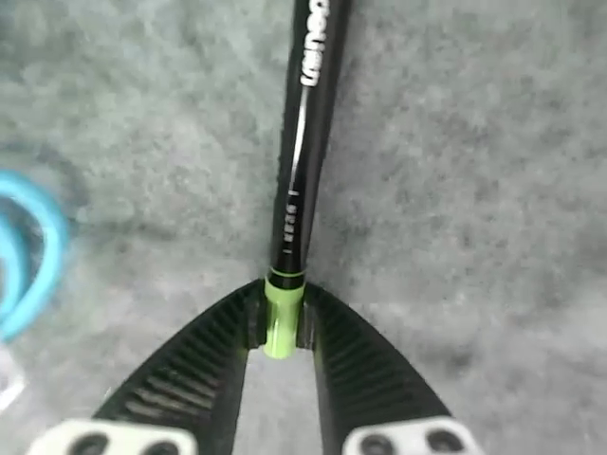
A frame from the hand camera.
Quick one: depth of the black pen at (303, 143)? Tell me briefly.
9.1 centimeters or so.
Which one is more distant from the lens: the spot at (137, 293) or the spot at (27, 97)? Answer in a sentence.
The spot at (137, 293) is deeper.
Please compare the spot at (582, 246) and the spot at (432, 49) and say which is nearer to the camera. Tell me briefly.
The spot at (432, 49), I think.
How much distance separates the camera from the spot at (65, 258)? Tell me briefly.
Roughly 11.9 centimeters.
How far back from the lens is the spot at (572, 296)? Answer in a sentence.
It's about 12.0 centimeters away.
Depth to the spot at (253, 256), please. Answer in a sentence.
I'd estimate 11.7 centimeters.
